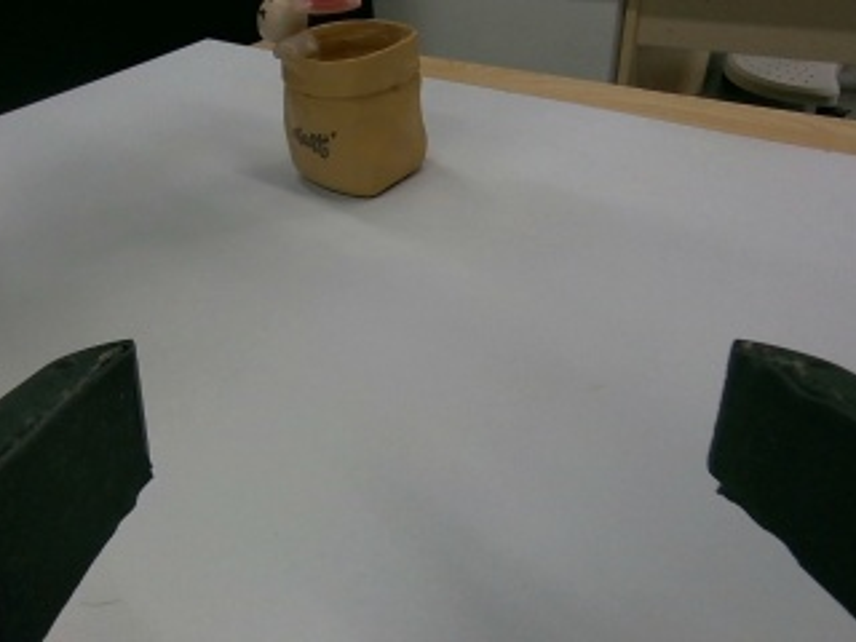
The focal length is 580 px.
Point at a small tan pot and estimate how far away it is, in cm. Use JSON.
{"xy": [351, 84], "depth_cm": 28.9}
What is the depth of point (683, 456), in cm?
18.2
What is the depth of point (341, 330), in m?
0.250
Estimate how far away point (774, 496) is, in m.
0.082
